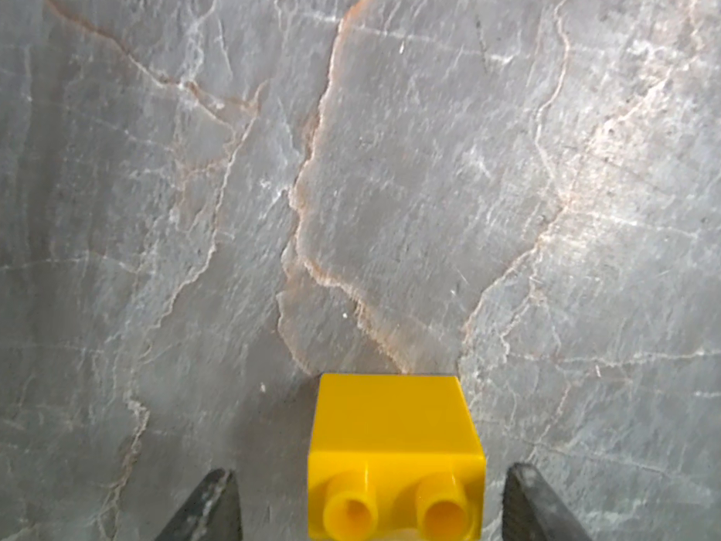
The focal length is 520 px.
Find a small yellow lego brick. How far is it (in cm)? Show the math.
Location: (391, 461)
Opposite edges: (308, 460), (486, 463)
Apparent size = sqrt((486 - 308)^2 + (463 - 460)^2) = 178 px
Physical size: about 3.1 cm
Depth = focal length * physical size / apparent size = 520 * 3.1 / 178 = 9.1 cm
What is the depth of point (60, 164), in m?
0.11
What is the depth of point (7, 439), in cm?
11.9
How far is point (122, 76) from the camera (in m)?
0.11
